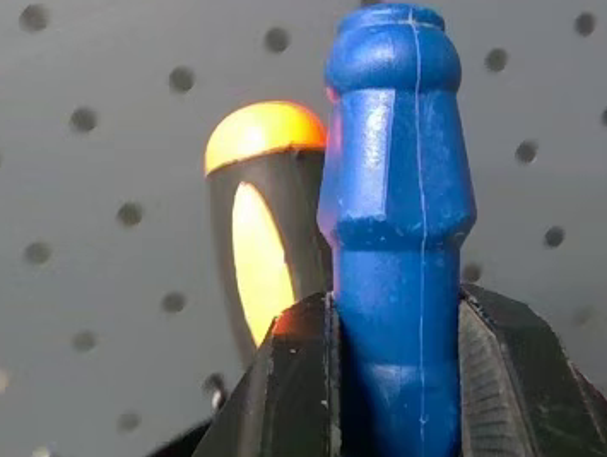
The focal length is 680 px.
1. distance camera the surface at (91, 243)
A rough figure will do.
~0.17 meters.
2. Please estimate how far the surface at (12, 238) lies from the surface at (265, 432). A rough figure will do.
~0.12 meters.
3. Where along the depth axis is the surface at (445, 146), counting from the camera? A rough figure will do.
~0.09 meters.
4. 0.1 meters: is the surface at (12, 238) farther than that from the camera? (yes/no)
Yes.
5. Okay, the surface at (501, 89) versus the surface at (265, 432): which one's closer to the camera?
The surface at (265, 432).
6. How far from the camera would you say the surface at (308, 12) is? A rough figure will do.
~0.16 meters.
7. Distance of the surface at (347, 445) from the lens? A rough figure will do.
~0.09 meters.
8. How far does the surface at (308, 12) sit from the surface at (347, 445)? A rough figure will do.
~0.11 meters.
